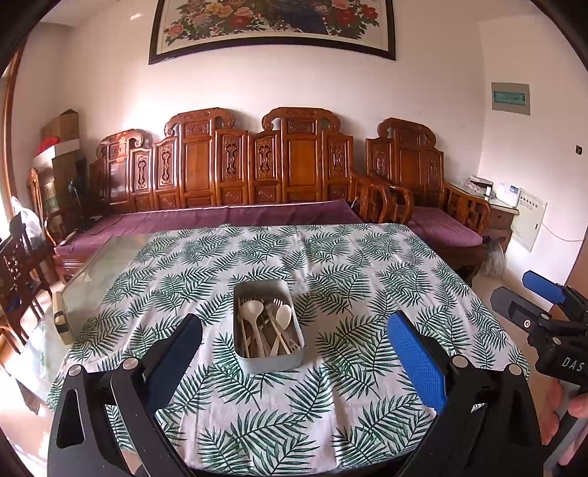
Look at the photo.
1. I'm trying to tell which is farther from the camera, the grey rectangular utensil box seen at [275, 360] or the palm-leaf tablecloth seen at [333, 272].
A. the grey rectangular utensil box B. the palm-leaf tablecloth
B
2. distance camera the spot at pixel [210, 229]
A. 181 millimeters B. 877 millimeters C. 399 millimeters
B
3. What's the camera's distance to the spot at pixel [336, 87]?
A. 1338 millimeters B. 810 millimeters
A
4. Which has the lower depth value, the spot at pixel [179, 303] or the spot at pixel [291, 205]?
A. the spot at pixel [179, 303] B. the spot at pixel [291, 205]
A
5. How far is the spot at pixel [448, 271] from where the picture was taken?
A. 117 millimeters B. 205 millimeters C. 361 millimeters D. 634 millimeters
D
6. depth of the spot at pixel [386, 158]
A. 6069 millimeters B. 2999 millimeters C. 1482 millimeters
C
7. From where this photo was taken, how far away is the spot at pixel [200, 235]?
A. 826 millimeters B. 397 millimeters
A
